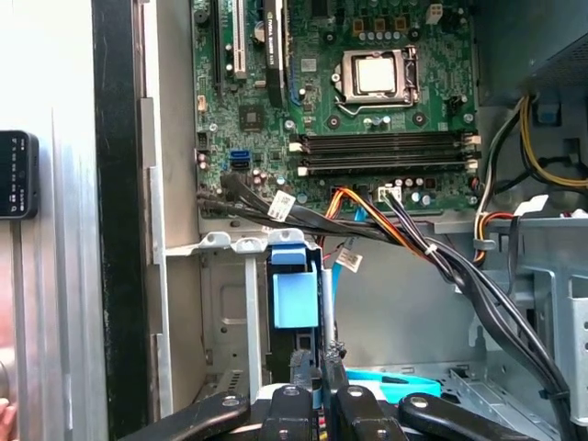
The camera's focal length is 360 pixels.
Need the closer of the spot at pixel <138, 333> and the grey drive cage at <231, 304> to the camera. The spot at pixel <138, 333>.
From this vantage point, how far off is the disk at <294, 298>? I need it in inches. 6.9 inches.
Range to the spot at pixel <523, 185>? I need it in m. 0.327 meters.
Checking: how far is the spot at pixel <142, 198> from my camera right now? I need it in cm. 16.2 centimeters.
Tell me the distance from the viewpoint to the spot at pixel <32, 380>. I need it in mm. 332 millimeters.
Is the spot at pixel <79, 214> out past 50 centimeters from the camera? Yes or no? No.
